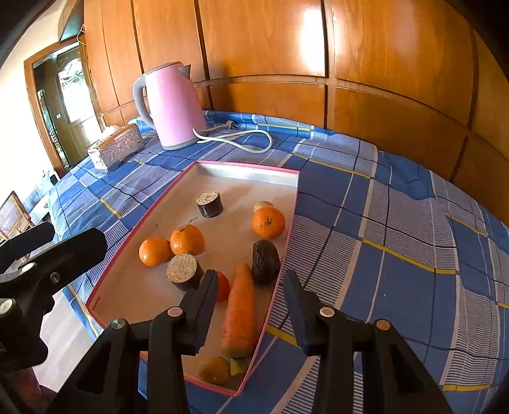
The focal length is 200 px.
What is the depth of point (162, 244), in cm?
20.7
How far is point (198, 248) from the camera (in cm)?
21.6
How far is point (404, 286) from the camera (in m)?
0.171
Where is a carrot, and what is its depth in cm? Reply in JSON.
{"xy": [239, 328], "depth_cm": 13.9}
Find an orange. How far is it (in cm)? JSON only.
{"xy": [186, 239], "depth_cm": 20.6}
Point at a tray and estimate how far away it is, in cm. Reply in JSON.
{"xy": [135, 292], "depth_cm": 19.1}
